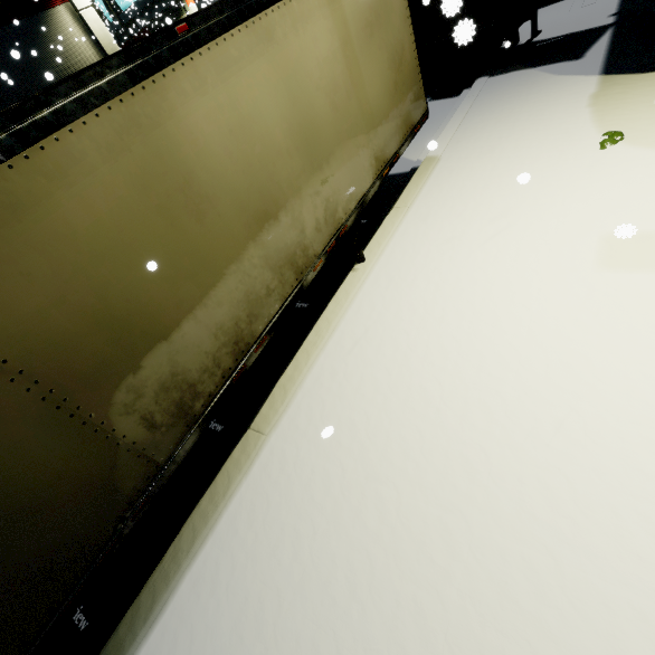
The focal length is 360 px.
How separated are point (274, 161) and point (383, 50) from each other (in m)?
3.21

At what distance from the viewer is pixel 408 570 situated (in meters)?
2.98

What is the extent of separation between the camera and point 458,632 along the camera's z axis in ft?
8.58

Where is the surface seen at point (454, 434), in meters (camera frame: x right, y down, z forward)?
(1.28, 1.08, 3.61)

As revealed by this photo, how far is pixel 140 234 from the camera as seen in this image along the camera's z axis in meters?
2.98

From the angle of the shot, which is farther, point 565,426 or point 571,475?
point 565,426

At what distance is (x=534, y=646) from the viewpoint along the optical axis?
2435 mm

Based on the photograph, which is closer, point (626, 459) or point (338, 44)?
point (626, 459)

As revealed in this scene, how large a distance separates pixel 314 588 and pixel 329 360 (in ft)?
8.51

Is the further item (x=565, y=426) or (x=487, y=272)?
(x=487, y=272)

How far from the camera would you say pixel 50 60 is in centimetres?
1869

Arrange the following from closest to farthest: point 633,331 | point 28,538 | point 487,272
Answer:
point 28,538 < point 633,331 < point 487,272

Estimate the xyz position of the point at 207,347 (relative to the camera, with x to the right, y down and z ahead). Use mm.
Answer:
(-1227, 201, 3636)

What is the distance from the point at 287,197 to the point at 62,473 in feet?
11.4

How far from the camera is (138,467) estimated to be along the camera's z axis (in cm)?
320

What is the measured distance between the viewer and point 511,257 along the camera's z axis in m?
4.97

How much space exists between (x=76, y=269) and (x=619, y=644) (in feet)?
14.7

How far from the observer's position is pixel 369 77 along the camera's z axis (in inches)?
211

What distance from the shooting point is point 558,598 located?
2.54 metres

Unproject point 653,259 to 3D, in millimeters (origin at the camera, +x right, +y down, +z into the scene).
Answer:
(3682, -763, 4095)

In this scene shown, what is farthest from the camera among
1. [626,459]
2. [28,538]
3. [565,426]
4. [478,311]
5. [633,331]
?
[478,311]

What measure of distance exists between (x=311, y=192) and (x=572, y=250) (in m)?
3.44

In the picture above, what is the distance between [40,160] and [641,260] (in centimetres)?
581
